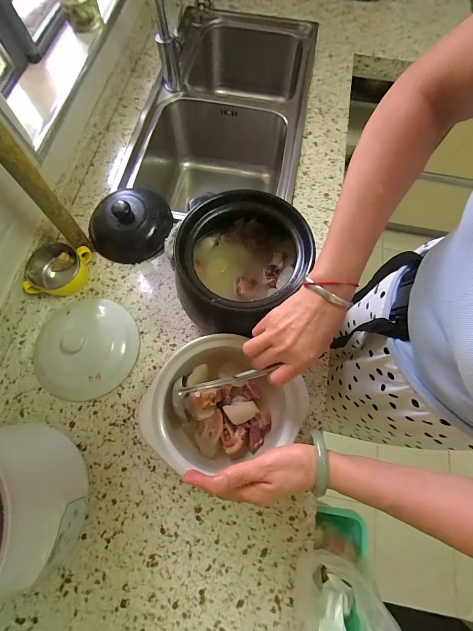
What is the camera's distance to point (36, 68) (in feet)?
1.995

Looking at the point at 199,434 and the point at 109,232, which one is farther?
the point at 109,232

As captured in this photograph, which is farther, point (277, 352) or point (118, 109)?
point (118, 109)

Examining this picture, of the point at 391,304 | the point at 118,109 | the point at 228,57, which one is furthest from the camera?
the point at 228,57

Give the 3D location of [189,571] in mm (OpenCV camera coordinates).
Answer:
(-69, 378, 422)

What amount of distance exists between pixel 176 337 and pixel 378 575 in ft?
4.213

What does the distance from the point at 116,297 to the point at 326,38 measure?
3.090 ft

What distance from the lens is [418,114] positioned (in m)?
0.267

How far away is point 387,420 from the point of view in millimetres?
474

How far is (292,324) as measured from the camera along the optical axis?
1.048ft

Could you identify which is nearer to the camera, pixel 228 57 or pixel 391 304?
pixel 391 304

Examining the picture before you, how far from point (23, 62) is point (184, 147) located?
397 millimetres

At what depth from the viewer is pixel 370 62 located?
81.7 centimetres

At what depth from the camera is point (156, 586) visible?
0.416 m

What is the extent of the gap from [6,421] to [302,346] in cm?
51.2

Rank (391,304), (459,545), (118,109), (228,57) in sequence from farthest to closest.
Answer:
(228,57), (118,109), (391,304), (459,545)

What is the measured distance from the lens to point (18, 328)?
533 millimetres

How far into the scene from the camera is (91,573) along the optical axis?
0.419 metres

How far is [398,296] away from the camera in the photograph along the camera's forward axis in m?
0.402

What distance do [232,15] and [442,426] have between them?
1.175 meters

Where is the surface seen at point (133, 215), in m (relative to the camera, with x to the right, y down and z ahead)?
(-0.205, -0.199, 0.567)

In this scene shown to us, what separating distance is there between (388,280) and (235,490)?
0.368m

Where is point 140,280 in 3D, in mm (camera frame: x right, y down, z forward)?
(-191, -69, 570)
